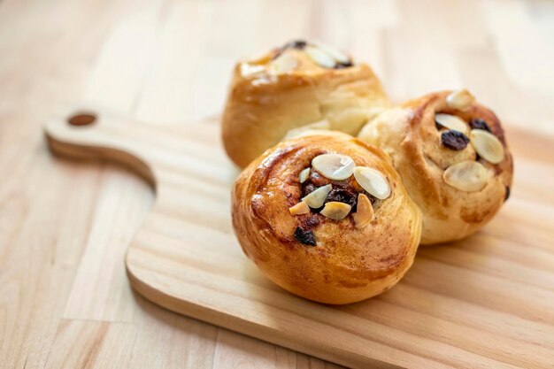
Which one is closer up, the cutting board handle at (x=96, y=139) or the raisin bun at (x=326, y=218)?

raisin bun

Distance from camera to the sliced almond at (x=466, y=176): does it exceed 10 inches?

yes

What is the range offset of pixel (x=432, y=42) behind pixel (x=196, y=259)? Use inches.

8.5

Pick the nearer of pixel (x=312, y=257) and pixel (x=396, y=46).

pixel (x=312, y=257)

I want to know how far the raisin bun at (x=326, y=218) is from the cutting board handle at (x=96, y=139). Use inches.

6.3

Let me check the distance from pixel (x=312, y=257) to pixel (x=196, y=259). Use inches.

2.5

